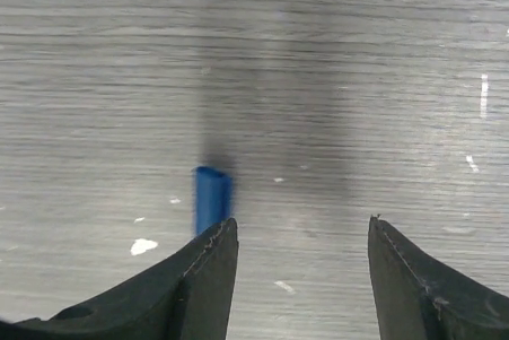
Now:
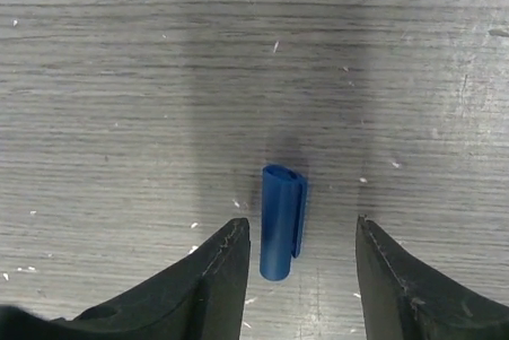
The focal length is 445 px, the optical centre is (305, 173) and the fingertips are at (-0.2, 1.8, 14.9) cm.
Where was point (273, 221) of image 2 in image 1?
[203, 216]
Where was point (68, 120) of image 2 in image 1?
[35, 128]
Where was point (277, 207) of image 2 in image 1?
[206, 203]
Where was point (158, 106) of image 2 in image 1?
[111, 117]
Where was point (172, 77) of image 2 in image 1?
[122, 93]
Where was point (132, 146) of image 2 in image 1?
[89, 150]
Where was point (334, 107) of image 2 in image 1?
[251, 119]
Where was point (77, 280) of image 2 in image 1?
[34, 272]
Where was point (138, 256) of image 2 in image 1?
[89, 249]
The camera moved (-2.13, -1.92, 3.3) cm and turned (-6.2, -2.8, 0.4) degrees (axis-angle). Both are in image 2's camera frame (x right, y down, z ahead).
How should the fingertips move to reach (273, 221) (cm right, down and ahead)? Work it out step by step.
Match in image 1: (203, 216)
Lens distortion: small
With the camera's turn undone = (203, 216) rotated by (6.2, 2.8, -0.4) degrees = (226, 168)
Parallax in y = 168 − 221 = -53 px
Pixels from centre = 168 − 173 = -5 px
Depth = (focal length × move down − pixels from centre × move ahead) ÷ parallax = (445 × (-1.92) − (-5) × 3.3) ÷ (-53) = (-854.4 − (-16.5)) ÷ (-53) = -837.9 ÷ (-53) = 15.8 cm
Right of the camera = (x − centre x) × depth ÷ focal length = (273 − 305) × 15.8 ÷ 445 = -1.1 cm
Down from the camera = (y − centre y) × depth ÷ focal length = (221 − 173) × 15.8 ÷ 445 = 1.7 cm
Offset = (right, down, depth) − fingertips = (-1.1, 1.7, 15.8) − (-0.2, 1.8, 14.9) = (-0.9, -0.1, 0.9) cm
Would the fingertips close on that exact spot? maybe
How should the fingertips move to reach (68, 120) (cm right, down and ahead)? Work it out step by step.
Match in image 1: (35, 128)
Lens distortion: small
With the camera's turn undone = (35, 128) rotated by (6.2, 2.8, -0.4) degrees = (59, 82)
Parallax in y = 82 − 120 = -38 px
Pixels from centre = 82 − 173 = -91 px
Depth = (focal length × move down − pixels from centre × move ahead) ÷ parallax = (445 × (-1.92) − (-91) × 3.3) ÷ (-38) = (-854.4 − (-300.3)) ÷ (-38) = -554.1 ÷ (-38) = 14.6 cm
Right of the camera = (x − centre x) × depth ÷ focal length = (68 − 305) × 14.6 ÷ 445 = -7.8 cm
Down from the camera = (y − centre y) × depth ÷ focal length = (120 − 173) × 14.6 ÷ 445 = -1.7 cm
Offset = (right, down, depth) − fingertips = (-7.8, -1.7, 14.6) − (-0.2, 1.8, 14.9) = (-7.6, -3.5, -0.3) cm
Would the fingertips close on that exact spot? no
